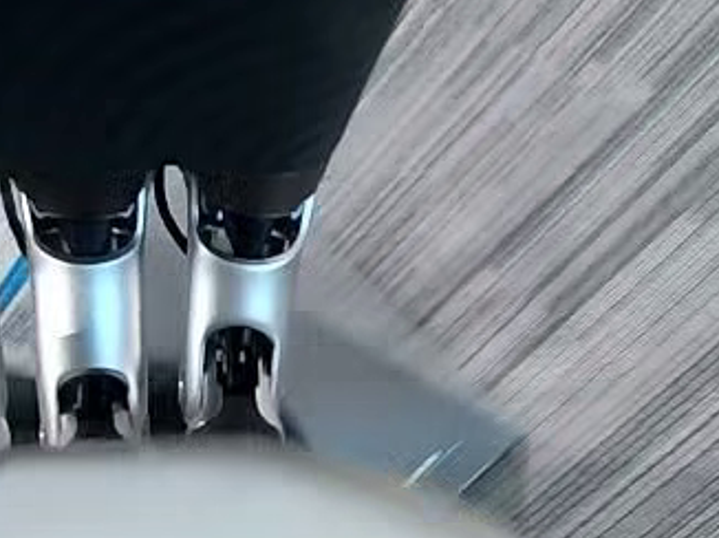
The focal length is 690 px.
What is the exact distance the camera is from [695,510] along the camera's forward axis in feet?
2.019

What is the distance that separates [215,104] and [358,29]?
0.014 meters

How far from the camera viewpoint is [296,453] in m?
0.079

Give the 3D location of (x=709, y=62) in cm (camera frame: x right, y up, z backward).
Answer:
(26.6, 15.5, -65.0)

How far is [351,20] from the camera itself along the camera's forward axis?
0.200 ft

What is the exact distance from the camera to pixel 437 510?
0.077 meters

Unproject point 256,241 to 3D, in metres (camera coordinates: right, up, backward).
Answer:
(-0.016, 0.004, -0.109)

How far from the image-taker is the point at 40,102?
63 mm

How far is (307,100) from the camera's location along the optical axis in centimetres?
6.4

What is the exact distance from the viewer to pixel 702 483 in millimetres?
617

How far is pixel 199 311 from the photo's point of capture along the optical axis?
0.131 metres

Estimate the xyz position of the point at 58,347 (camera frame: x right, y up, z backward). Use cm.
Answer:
(-5.7, -1.4, -12.5)

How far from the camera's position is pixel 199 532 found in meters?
0.072
